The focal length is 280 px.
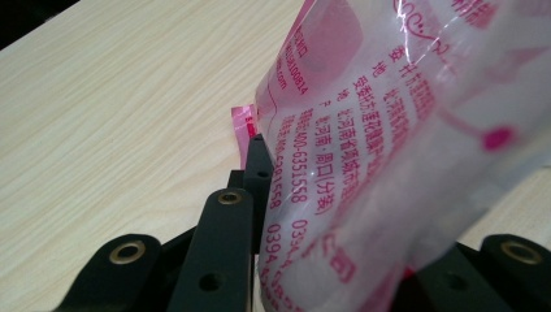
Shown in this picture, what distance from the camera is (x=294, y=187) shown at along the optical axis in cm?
8.4

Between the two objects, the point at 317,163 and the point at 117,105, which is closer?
the point at 317,163

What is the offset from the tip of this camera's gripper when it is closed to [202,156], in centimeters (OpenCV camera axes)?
(-5.8, -0.2, 7.4)

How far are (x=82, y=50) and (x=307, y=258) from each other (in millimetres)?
336

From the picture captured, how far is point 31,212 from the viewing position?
19.6cm

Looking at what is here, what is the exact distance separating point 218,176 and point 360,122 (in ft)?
0.357

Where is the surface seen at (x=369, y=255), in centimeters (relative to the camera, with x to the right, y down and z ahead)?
(2.1, 2.2, 6.2)

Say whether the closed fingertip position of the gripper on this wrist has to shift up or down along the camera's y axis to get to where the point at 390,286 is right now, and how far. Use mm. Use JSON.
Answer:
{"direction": "down", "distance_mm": 26}

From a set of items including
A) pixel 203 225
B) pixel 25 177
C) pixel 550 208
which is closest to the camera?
pixel 203 225

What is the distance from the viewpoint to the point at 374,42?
91mm

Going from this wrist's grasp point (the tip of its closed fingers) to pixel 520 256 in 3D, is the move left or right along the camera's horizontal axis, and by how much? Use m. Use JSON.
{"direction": "right", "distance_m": 0.042}

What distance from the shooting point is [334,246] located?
66 mm

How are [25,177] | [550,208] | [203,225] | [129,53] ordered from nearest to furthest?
[203,225]
[550,208]
[25,177]
[129,53]

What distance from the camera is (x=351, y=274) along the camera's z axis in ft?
0.203

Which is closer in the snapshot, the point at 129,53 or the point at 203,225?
the point at 203,225

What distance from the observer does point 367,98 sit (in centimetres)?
9.0

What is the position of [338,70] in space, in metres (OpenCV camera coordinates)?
(0.022, -0.030, 0.098)

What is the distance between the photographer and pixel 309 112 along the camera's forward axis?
0.099 meters

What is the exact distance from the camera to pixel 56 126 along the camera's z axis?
0.783 ft

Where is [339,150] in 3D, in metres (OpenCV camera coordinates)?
(0.020, -0.002, 0.086)

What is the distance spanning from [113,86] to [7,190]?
0.113m

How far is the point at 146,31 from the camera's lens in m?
0.281

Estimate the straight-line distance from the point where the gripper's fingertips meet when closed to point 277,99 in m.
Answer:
0.028

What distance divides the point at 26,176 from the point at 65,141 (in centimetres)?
3.7

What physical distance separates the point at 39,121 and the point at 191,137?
16.1 cm

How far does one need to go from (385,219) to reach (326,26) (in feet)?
0.226
